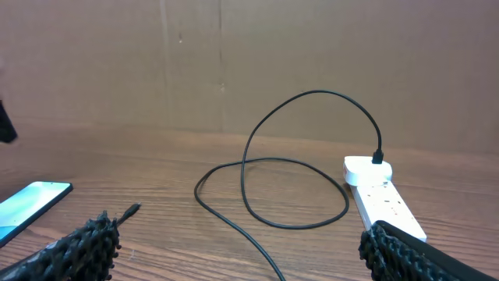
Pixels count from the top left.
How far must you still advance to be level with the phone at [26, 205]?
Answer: About 229 millimeters.
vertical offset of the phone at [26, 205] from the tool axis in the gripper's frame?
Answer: 178 millimeters down.
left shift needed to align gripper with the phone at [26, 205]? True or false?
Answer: true
